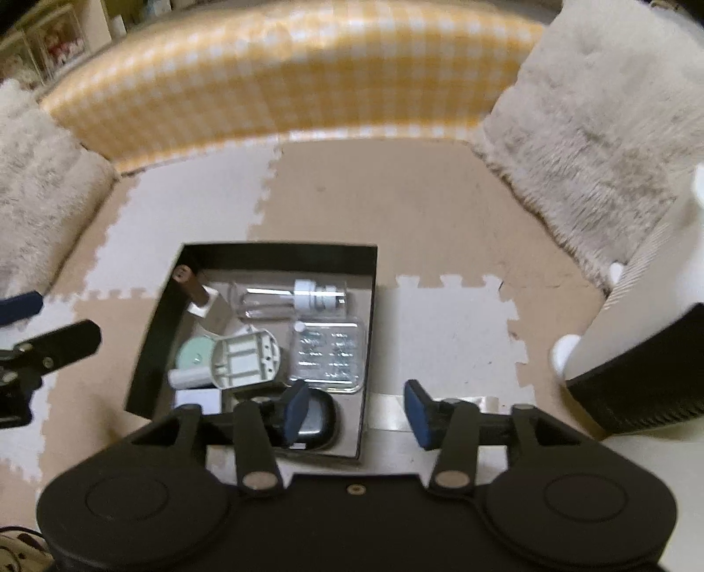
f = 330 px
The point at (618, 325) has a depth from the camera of 0.181 meters.
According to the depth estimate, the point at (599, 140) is 0.247 meters from the camera.
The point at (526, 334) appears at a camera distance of 0.302 meters.
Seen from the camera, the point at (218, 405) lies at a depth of 0.251 meters.
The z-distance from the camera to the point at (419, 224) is 0.379 meters.
